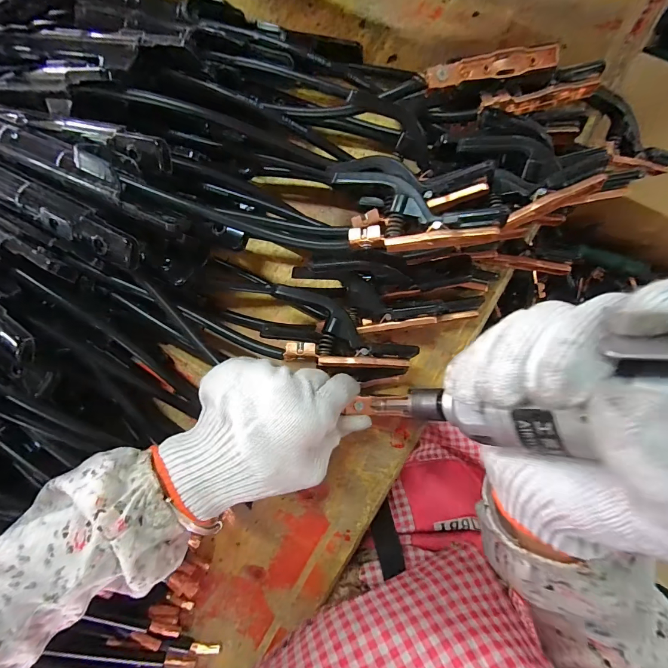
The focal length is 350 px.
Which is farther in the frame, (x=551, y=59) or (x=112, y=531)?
(x=551, y=59)

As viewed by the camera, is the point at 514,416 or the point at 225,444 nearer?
the point at 514,416

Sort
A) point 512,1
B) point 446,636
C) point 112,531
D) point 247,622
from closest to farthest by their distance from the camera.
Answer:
point 112,531, point 446,636, point 247,622, point 512,1

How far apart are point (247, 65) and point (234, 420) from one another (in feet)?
0.939

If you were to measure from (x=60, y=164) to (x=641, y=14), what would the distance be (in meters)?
0.495

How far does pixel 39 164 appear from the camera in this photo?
0.776ft

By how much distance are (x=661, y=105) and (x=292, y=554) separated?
636 mm

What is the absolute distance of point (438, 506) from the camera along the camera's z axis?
355 millimetres

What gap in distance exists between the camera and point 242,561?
29.7 centimetres

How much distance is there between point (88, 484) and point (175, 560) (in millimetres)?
68

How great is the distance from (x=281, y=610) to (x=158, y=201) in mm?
339

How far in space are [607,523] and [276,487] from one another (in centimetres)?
16.3

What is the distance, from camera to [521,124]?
0.850 ft

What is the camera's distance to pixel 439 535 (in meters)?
0.343

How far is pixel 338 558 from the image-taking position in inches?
11.44

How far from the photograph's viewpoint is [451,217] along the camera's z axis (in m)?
0.215

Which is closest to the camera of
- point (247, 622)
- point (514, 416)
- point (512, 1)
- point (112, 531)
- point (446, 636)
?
point (514, 416)

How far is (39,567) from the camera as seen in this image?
181mm

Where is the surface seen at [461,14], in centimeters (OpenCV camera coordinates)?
(12.1, -30.3, 32.8)

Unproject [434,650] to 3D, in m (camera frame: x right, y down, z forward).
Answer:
(0.057, 0.179, 0.196)

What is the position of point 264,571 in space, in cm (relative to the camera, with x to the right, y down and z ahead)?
(-5.9, 20.3, 29.5)

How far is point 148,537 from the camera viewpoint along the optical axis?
0.184m

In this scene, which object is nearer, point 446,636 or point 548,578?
point 548,578
